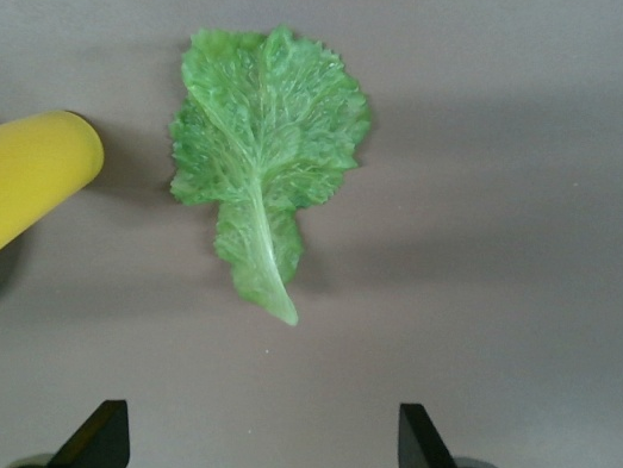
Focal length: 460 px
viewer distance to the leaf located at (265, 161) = 10.6 inches
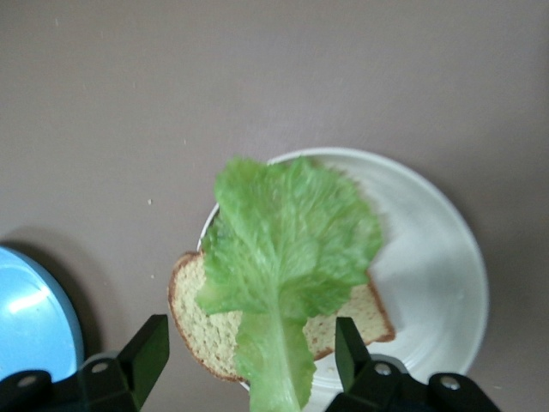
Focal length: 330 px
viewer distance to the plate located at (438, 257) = 8.6 inches
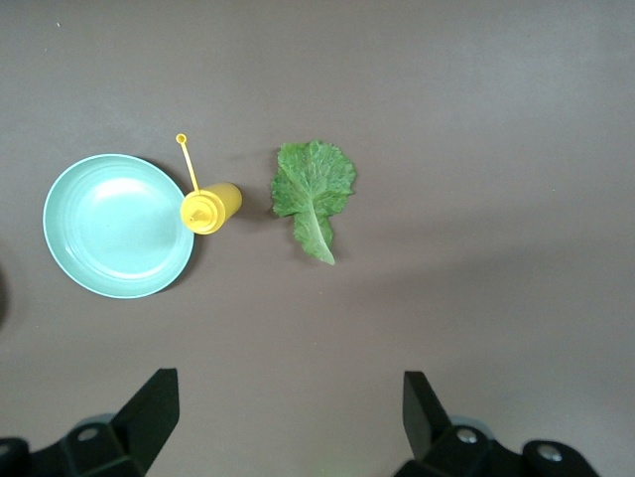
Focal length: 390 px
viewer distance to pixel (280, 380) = 23.7 inches
